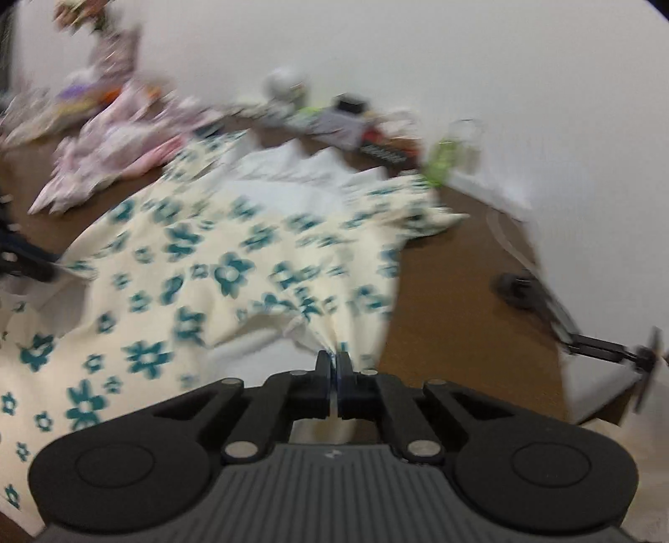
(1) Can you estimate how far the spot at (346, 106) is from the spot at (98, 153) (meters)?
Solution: 0.442 meters
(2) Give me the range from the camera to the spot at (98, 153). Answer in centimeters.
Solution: 29.4 centimeters
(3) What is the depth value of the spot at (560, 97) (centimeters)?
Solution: 39.0 centimeters
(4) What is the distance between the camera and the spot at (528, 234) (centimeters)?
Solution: 46.4 centimeters
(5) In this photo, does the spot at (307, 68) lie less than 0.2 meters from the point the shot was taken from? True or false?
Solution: false
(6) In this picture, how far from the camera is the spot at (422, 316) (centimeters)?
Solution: 25.8 centimeters
